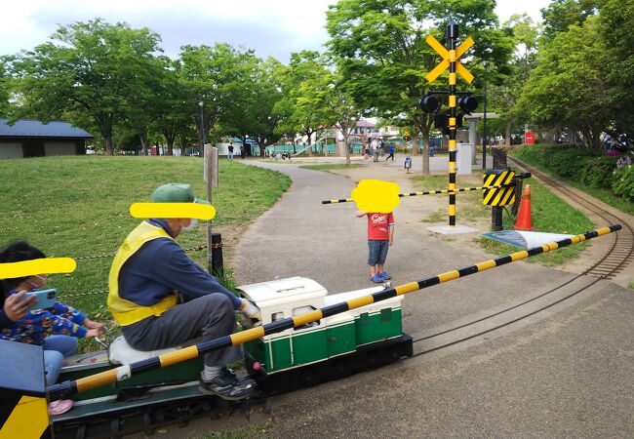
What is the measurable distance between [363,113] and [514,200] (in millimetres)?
12629

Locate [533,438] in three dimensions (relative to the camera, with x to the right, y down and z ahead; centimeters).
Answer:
(147, 149, 300)

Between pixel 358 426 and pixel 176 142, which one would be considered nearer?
pixel 358 426

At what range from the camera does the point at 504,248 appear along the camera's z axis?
27.0ft

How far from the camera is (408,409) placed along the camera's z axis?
11.1ft

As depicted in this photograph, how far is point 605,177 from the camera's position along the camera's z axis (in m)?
16.1

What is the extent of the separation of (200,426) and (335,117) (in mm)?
26679

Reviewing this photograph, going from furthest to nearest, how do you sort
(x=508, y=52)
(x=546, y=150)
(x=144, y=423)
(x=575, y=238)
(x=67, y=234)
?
1. (x=546, y=150)
2. (x=508, y=52)
3. (x=67, y=234)
4. (x=575, y=238)
5. (x=144, y=423)

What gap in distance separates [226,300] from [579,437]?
257 cm

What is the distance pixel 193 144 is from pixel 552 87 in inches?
2358

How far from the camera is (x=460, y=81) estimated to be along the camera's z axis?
17.8 m

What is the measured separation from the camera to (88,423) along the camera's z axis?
300cm

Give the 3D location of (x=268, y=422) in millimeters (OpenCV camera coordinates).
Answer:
(-355, 1494, 3242)

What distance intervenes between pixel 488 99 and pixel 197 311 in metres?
41.5

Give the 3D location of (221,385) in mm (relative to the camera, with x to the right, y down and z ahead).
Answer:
(-676, 1182, 3139)

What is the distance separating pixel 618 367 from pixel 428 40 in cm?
737

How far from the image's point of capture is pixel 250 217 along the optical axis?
12.2 metres

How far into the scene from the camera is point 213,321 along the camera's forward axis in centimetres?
301

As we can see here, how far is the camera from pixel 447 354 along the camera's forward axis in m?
4.29

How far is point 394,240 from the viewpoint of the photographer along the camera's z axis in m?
9.34

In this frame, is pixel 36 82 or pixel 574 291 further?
pixel 36 82

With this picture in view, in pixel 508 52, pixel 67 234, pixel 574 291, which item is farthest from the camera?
pixel 508 52

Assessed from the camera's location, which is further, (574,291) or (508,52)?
(508,52)
